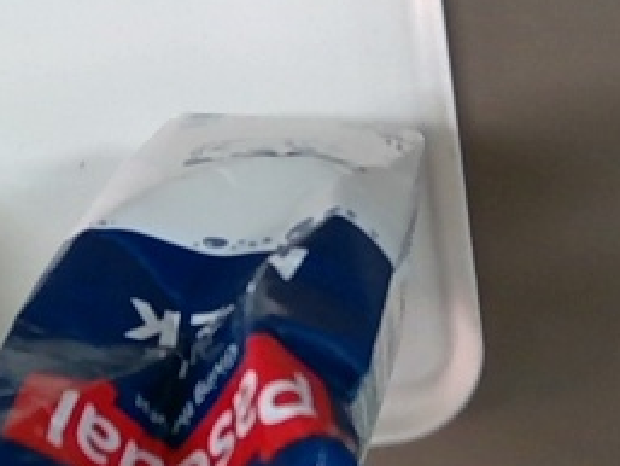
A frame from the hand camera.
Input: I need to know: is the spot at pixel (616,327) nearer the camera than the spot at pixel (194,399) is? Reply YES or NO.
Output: NO
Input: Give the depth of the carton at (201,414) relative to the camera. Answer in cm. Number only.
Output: 13.1
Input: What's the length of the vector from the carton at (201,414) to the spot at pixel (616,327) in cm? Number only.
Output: 24.0
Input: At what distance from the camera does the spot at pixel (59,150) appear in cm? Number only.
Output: 32.4
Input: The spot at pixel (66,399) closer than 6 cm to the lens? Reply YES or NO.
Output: NO
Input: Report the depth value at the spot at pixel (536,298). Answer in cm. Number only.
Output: 33.5
